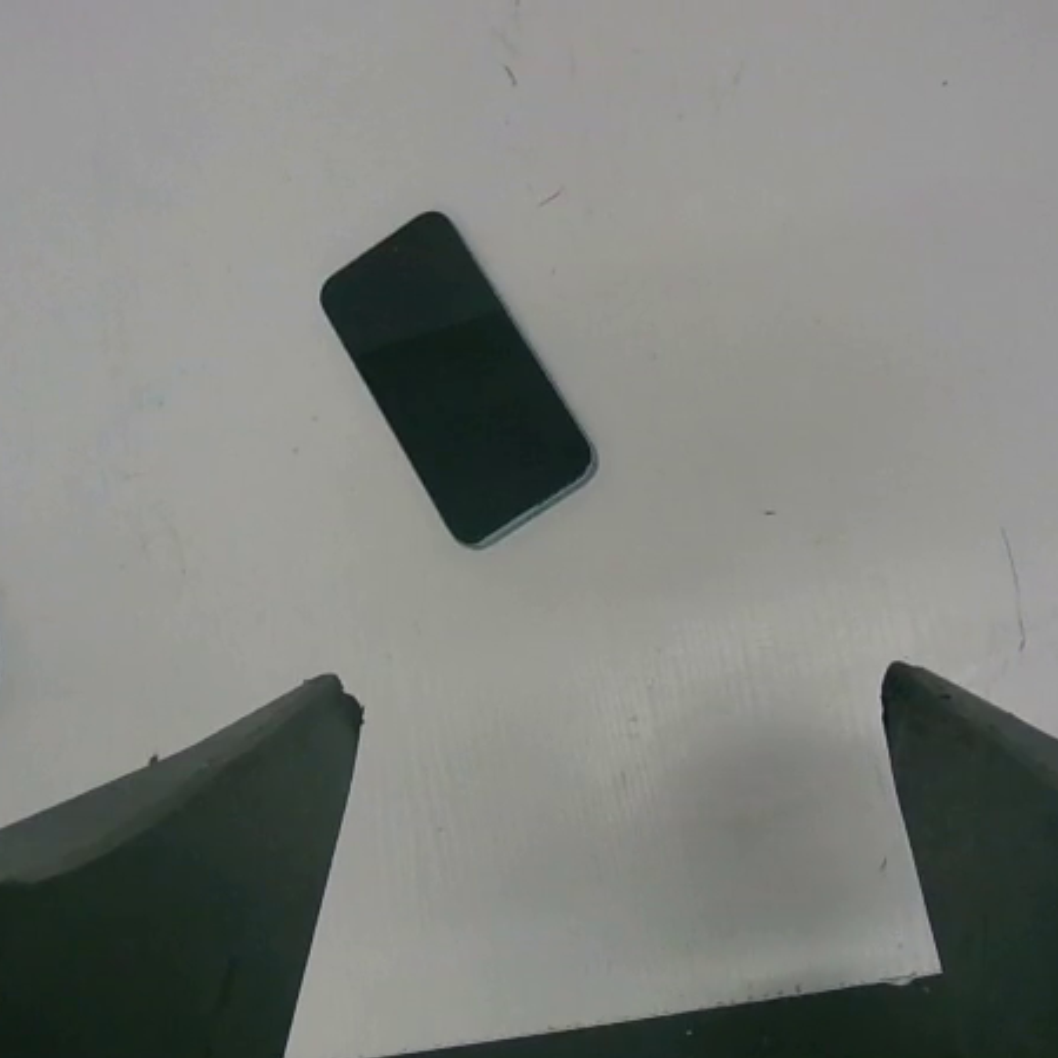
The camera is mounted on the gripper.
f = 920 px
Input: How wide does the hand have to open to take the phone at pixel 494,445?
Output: 6.6 cm
